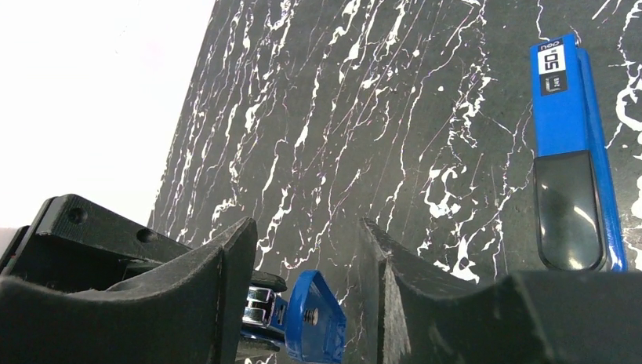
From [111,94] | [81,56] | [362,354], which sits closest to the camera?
[362,354]

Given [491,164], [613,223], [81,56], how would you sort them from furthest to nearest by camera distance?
[81,56] → [491,164] → [613,223]

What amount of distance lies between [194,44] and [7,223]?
46.1 centimetres

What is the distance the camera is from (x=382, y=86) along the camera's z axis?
1.095 ft

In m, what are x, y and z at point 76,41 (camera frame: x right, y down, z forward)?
(-0.413, -0.237, 0.570)

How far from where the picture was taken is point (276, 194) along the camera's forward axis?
0.414 metres

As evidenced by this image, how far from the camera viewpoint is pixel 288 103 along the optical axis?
43.4cm

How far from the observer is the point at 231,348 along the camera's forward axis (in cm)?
10.7

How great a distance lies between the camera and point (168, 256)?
18.3cm

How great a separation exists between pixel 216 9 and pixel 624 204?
2.250ft

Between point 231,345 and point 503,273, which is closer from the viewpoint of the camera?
point 231,345

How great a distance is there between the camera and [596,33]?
22.0 centimetres

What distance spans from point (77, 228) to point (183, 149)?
0.495 metres

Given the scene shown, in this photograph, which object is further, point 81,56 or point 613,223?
point 81,56

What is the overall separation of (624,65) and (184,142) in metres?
0.612

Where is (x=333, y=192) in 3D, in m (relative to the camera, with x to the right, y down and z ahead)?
(0.013, 0.011, 0.351)

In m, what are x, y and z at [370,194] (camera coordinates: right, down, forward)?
(0.046, 0.012, 0.318)

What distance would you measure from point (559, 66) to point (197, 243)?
19.53 inches

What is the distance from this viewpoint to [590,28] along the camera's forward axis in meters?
0.222

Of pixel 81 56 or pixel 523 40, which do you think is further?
pixel 81 56

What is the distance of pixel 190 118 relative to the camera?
63.5cm

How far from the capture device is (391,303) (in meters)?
0.073

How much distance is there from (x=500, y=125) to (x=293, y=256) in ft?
0.784
